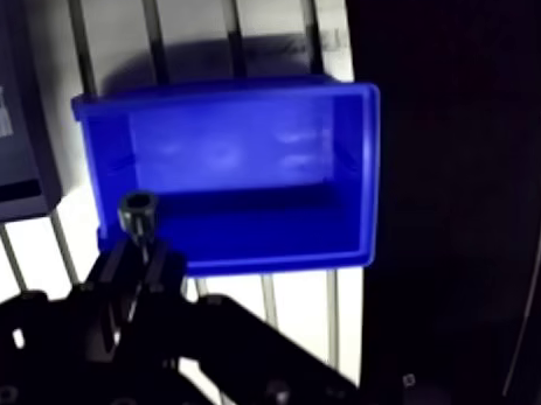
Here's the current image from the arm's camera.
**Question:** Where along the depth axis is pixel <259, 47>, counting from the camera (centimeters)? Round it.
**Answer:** 28 cm

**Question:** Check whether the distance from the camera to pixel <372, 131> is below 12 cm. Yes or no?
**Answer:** No

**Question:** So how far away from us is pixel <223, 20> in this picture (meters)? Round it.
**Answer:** 0.27 m

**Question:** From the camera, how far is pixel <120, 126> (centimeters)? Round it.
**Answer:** 28 cm

